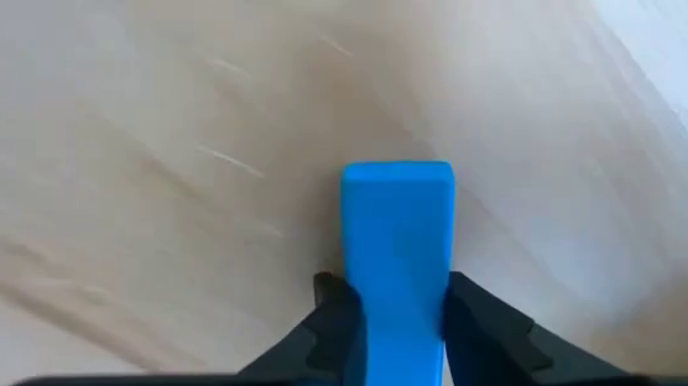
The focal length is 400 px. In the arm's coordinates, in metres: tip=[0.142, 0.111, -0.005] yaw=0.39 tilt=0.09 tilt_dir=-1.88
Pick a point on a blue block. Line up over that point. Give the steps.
Blue block: at (396, 234)
Going straight down, the gripper lands at: (411, 288)
Error right in the image ≈ -0.004 m
Error up in the image ≈ 0.023 m
Image right, in the arm's axes = (cos(yaw), sin(yaw)) = (cos(0.39), sin(0.39)) = (0.925, 0.380)
Image up, in the arm's axes = (-sin(yaw), cos(yaw)) = (-0.380, 0.925)
Move = error right × image right + error up × image up = -0.004 × (0.925, 0.380) + 0.023 × (-0.380, 0.925) = (-0.012, 0.020) m
Goal = tip + move = (0.142, 0.111) + (-0.012, 0.020) = (0.130, 0.131) m
Distance to move = √((-0.012)² + 0.020²) = 0.023 m
Lined up already (within 0.02 m)? 0.023 ≥ 0.02, so no
